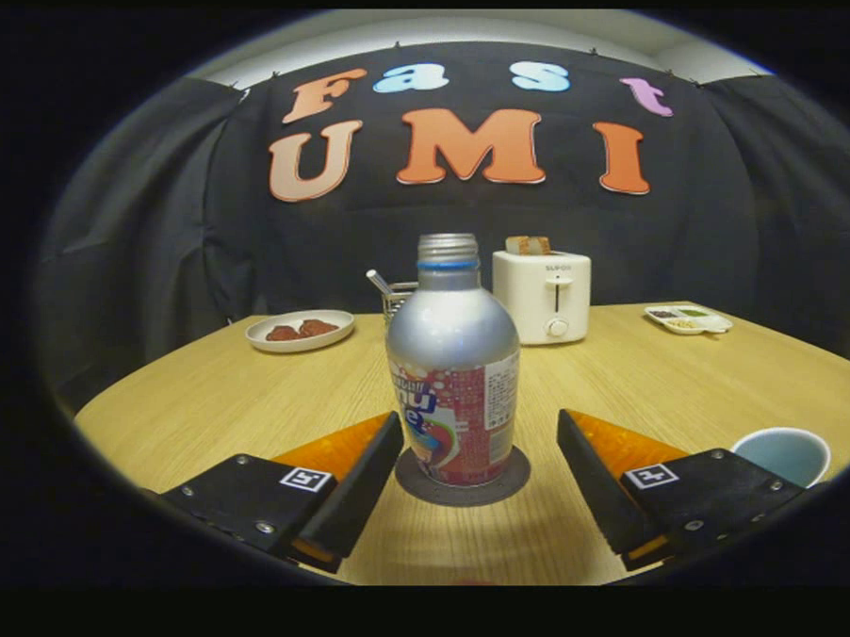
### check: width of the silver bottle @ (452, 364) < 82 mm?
yes

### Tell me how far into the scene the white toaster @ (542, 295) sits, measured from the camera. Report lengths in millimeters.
442 mm

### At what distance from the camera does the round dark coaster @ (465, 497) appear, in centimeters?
18.0 cm

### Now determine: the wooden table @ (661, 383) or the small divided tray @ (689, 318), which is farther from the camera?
the small divided tray

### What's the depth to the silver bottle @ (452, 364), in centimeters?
14.0 cm

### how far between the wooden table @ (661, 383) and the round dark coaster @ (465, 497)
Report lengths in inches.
11.0 in

